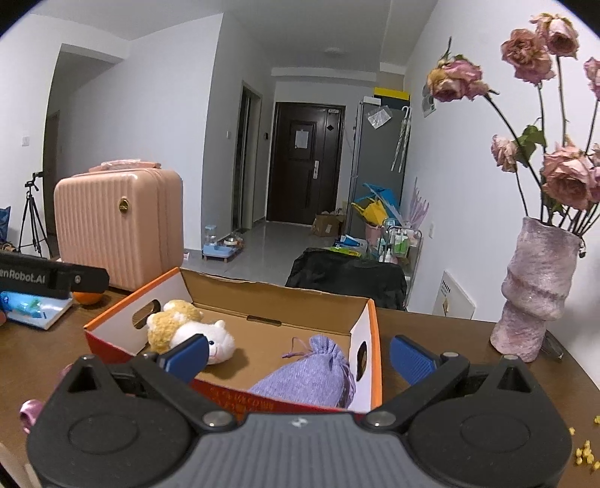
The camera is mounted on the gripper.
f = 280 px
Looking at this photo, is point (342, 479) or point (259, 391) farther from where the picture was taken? point (259, 391)
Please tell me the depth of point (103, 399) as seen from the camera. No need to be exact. 2 inches
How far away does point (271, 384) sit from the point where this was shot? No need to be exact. 11 inches
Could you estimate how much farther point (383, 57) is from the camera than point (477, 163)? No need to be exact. 62 inches
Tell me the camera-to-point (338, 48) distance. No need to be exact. 109 inches
